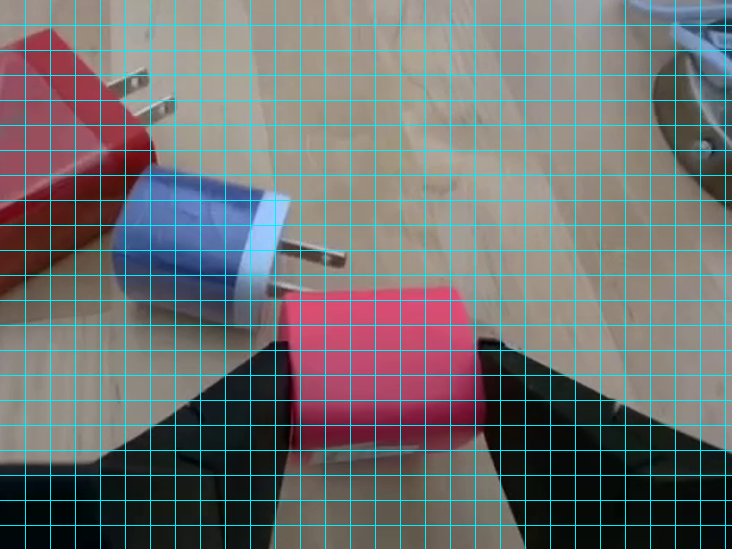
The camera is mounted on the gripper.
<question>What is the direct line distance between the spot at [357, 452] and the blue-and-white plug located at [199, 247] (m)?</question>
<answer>0.055</answer>
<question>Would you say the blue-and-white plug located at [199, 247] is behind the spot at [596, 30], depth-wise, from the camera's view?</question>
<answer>No</answer>
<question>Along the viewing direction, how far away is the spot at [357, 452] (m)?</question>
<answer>0.105</answer>
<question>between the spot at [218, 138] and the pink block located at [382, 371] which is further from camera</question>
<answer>spot at [218, 138]</answer>
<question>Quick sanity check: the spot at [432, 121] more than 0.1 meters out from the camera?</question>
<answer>Yes</answer>
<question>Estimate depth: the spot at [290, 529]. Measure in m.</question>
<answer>0.112</answer>
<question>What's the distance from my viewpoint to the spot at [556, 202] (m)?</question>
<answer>0.175</answer>
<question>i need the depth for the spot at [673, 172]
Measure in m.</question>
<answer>0.196</answer>
